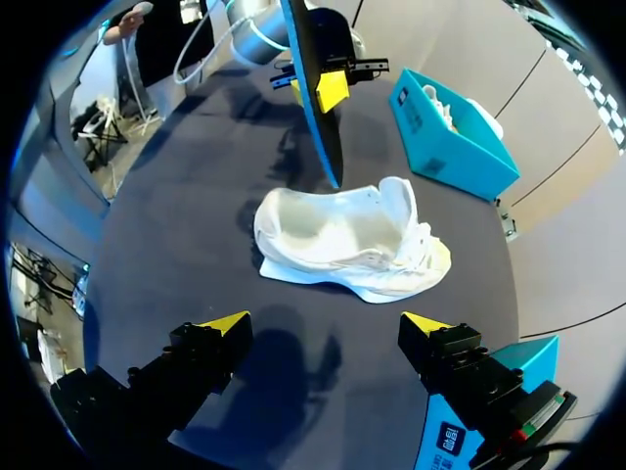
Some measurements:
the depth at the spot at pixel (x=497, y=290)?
~34.9 centimeters
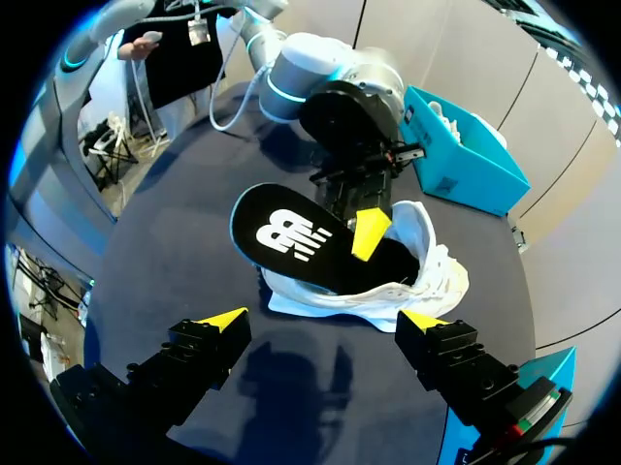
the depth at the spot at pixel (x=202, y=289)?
~23.9 centimeters
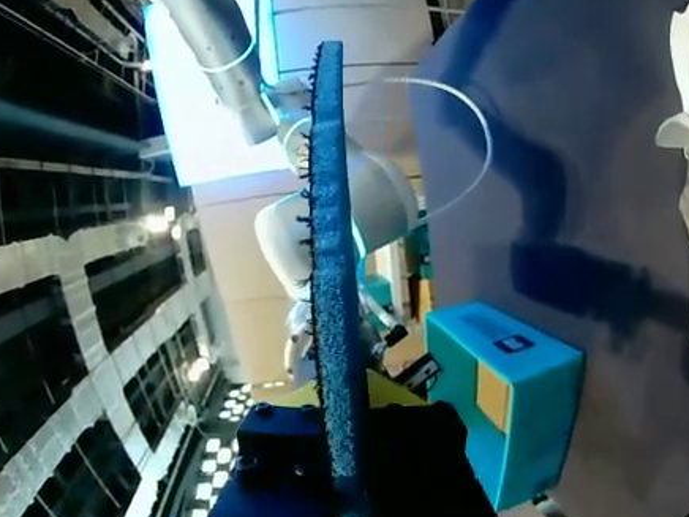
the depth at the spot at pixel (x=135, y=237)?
~514.2 centimeters
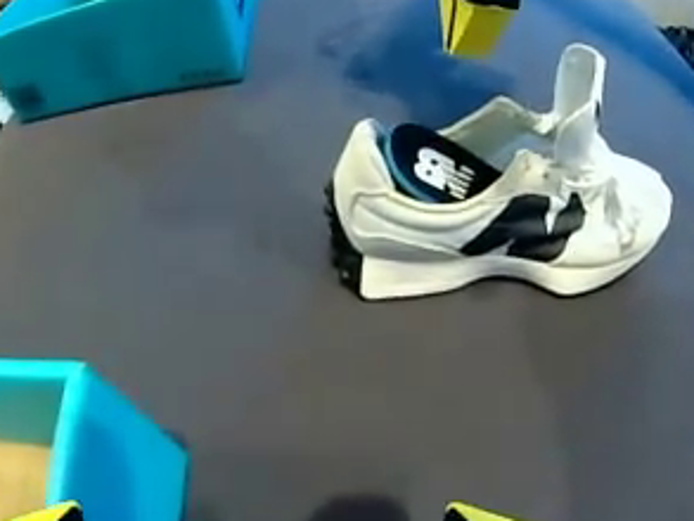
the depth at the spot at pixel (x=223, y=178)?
~44.7 centimeters
